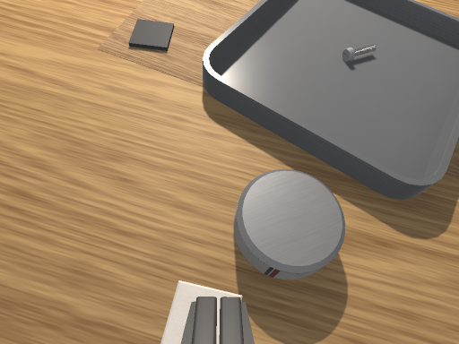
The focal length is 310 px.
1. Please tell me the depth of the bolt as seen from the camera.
35.9 cm
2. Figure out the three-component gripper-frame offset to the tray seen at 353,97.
14.8 cm right, 2.6 cm up, 27.4 cm forward
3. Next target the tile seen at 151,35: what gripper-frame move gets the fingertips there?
8.3 cm left, 9.2 cm up, 32.9 cm forward
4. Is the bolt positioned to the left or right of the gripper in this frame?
Right
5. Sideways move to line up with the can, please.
5.0 cm right
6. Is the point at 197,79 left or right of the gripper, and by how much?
2.7 cm left
